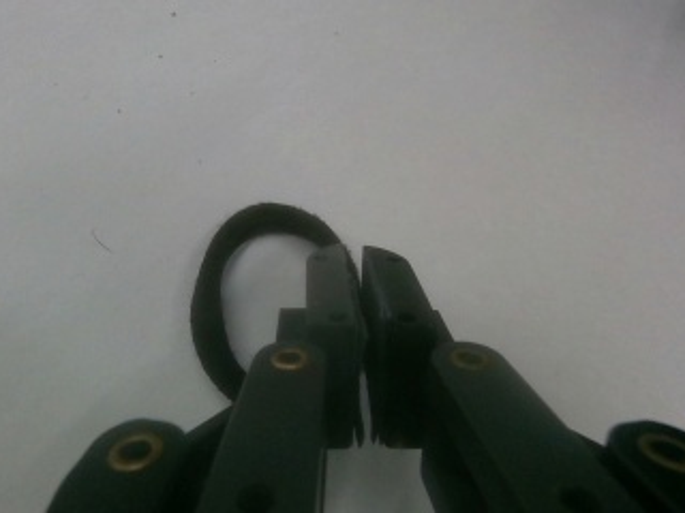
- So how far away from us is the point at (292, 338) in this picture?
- 3.2 in
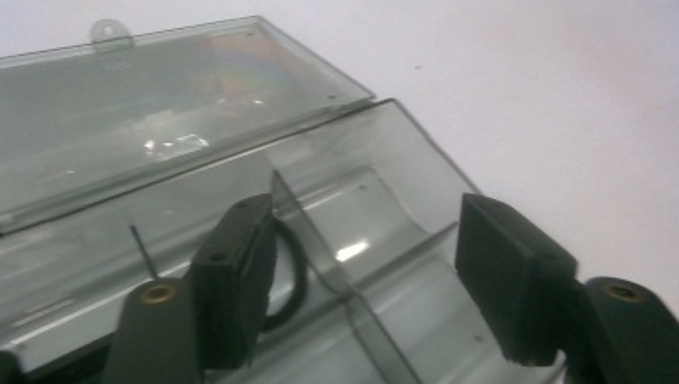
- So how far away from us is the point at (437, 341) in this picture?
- 6.4 in
